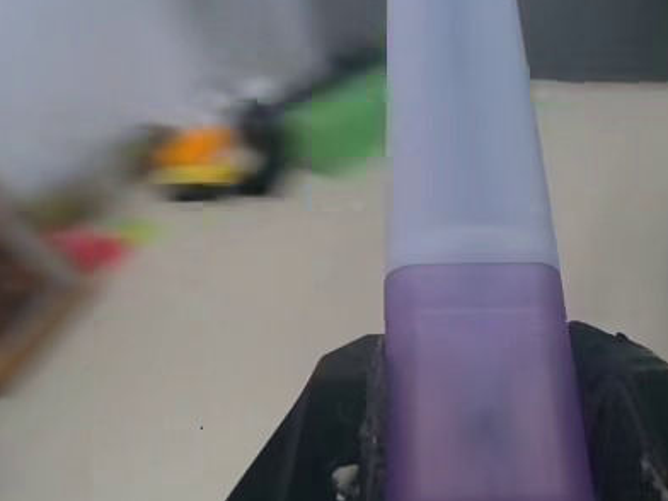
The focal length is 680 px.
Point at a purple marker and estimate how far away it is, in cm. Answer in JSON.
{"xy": [486, 455], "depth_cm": 8.5}
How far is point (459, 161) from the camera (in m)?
0.113
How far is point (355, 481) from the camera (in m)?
0.066
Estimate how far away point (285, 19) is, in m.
0.865
